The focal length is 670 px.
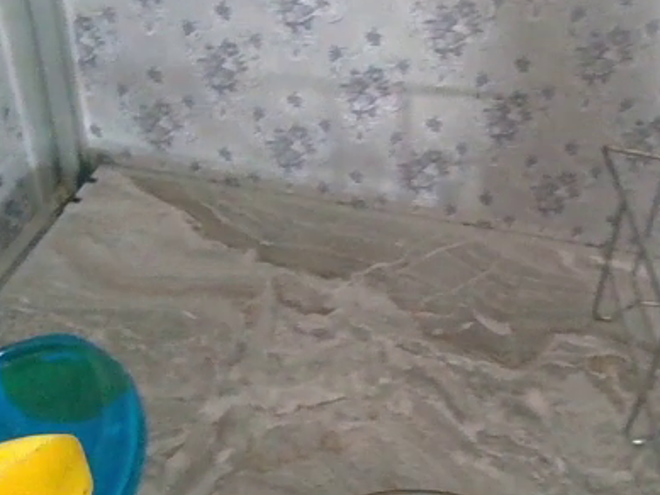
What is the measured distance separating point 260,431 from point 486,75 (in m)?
0.308

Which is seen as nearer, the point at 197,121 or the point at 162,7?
the point at 162,7

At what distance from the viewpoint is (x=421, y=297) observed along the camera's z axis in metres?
0.501

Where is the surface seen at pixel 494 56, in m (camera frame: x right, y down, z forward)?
(0.126, -0.146, 0.495)

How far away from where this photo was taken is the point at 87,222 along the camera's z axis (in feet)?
1.768

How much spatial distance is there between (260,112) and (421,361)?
0.823 feet

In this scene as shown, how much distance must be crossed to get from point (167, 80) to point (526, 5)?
0.294 m

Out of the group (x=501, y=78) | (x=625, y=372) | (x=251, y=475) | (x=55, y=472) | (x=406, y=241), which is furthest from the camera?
(x=406, y=241)

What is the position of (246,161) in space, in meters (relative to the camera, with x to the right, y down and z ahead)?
(-0.072, -0.076, 0.598)

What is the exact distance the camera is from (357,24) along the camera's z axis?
1.637 ft

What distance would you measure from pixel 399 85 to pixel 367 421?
0.262 metres

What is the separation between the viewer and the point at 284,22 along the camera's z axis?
51.0 cm

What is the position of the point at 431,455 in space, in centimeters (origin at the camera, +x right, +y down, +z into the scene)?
(6.2, 12.5, 40.1)

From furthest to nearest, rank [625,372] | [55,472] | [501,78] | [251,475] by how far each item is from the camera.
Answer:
[501,78] > [625,372] > [251,475] > [55,472]

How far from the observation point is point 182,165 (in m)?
0.611

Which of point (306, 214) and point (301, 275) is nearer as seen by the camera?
point (301, 275)

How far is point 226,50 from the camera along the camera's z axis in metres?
0.533

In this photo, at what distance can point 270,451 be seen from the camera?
0.397 meters

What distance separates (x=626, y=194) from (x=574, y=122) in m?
0.086

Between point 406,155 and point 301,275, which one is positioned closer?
point 301,275

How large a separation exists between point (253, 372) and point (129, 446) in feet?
0.519

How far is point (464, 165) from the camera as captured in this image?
0.560 m

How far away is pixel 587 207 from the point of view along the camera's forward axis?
56.5cm
